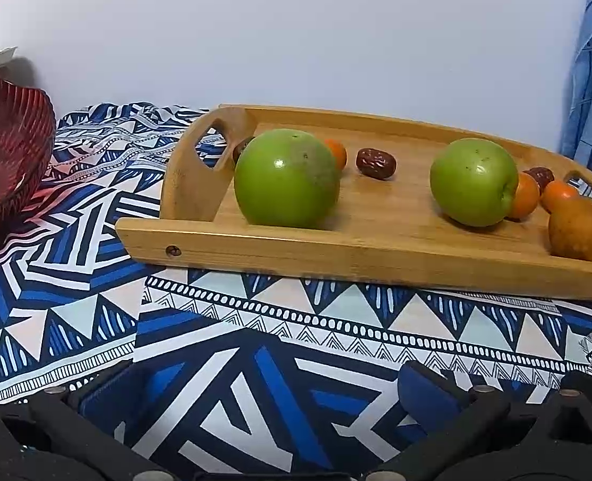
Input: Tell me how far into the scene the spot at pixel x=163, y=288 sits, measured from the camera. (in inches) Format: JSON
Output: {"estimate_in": 7.5}
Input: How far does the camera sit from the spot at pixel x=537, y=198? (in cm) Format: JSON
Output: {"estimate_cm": 25.0}
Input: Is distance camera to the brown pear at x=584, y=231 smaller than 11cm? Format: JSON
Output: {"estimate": false}
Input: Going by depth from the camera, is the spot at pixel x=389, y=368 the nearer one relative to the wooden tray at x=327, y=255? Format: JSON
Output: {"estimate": true}
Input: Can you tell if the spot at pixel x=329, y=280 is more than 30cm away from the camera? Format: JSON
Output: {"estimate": false}
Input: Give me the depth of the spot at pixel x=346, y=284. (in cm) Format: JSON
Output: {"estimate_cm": 20.1}
